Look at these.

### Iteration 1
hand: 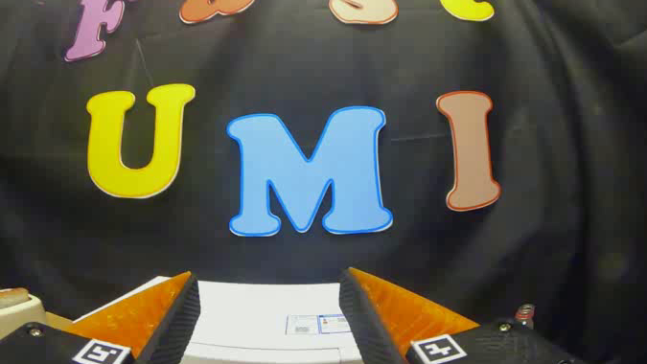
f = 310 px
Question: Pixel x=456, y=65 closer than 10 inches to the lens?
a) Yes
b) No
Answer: b)

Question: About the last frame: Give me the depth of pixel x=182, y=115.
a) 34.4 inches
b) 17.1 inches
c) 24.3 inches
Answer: c)


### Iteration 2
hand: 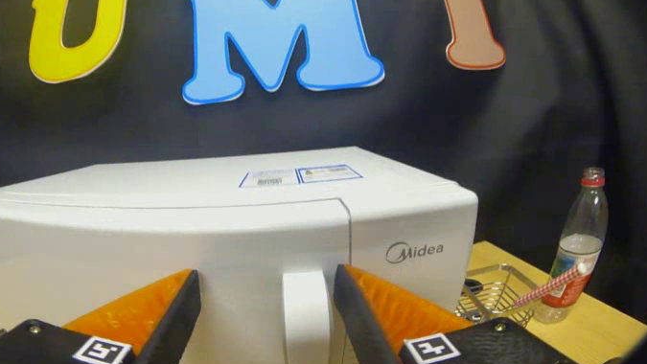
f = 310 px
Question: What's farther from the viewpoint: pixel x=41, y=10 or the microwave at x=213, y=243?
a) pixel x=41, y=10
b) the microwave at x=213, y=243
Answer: a)

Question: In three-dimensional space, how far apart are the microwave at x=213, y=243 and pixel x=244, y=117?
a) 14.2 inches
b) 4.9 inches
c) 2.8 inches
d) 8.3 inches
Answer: a)

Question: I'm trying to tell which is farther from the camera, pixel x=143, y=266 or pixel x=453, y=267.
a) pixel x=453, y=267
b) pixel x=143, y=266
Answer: a)

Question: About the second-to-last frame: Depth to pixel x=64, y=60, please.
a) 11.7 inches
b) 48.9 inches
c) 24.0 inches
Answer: c)


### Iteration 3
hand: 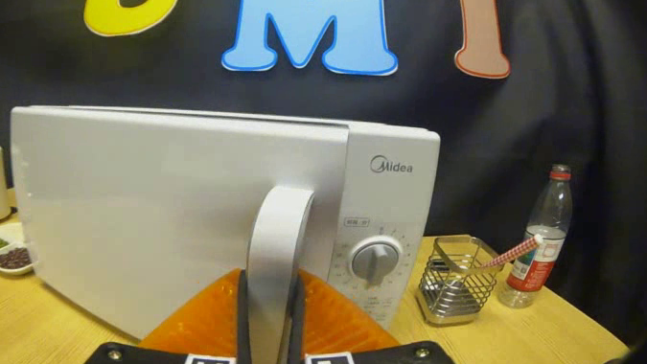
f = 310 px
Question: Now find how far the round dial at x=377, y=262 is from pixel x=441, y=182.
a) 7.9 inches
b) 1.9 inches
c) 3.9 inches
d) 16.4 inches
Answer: d)

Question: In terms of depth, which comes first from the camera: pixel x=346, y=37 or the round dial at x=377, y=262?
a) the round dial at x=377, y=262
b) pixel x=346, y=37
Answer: a)

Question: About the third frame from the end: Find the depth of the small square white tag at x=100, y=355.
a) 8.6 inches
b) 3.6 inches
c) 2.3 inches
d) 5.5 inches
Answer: c)

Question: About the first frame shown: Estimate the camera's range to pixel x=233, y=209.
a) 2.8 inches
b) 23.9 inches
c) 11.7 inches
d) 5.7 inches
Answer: b)

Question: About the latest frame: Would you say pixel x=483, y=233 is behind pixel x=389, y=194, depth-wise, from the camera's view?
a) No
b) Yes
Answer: b)

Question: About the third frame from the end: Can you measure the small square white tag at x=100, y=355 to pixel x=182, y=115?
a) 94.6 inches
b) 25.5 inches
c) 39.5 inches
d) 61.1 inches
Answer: b)

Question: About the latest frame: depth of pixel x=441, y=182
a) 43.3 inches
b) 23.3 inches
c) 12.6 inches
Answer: b)

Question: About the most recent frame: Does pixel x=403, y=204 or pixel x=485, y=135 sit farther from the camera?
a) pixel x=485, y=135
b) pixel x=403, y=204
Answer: a)

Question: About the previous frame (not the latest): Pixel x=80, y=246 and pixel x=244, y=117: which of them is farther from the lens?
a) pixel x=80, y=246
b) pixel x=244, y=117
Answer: b)

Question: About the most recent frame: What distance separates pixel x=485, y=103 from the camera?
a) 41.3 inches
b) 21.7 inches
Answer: b)

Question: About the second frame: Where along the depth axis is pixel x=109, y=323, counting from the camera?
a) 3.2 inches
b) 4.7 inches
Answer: a)

